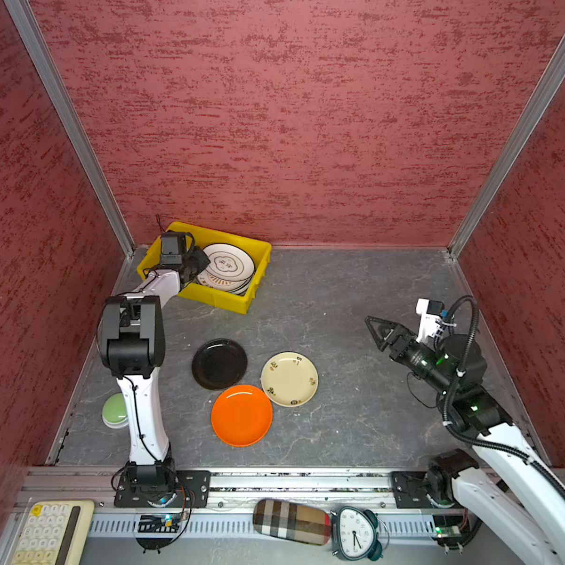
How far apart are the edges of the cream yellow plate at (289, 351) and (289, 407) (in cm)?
15.1
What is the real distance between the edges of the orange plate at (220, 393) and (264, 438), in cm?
15.5
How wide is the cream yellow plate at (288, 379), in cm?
15.9
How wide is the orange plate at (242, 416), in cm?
15.1
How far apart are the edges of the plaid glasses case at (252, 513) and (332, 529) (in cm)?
16.3
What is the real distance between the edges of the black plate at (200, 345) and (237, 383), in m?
0.153
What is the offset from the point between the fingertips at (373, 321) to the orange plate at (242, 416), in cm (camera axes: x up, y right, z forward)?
-24.5, -29.9, 9.0
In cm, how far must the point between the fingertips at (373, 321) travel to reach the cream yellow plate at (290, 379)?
29.5
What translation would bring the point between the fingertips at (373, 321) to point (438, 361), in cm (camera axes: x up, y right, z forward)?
-5.1, 7.3, -15.2
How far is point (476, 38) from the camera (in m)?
0.781
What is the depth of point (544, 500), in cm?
45.9
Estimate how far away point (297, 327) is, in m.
1.033
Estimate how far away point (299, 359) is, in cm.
94.9
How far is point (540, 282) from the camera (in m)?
0.881
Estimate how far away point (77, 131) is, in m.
0.926
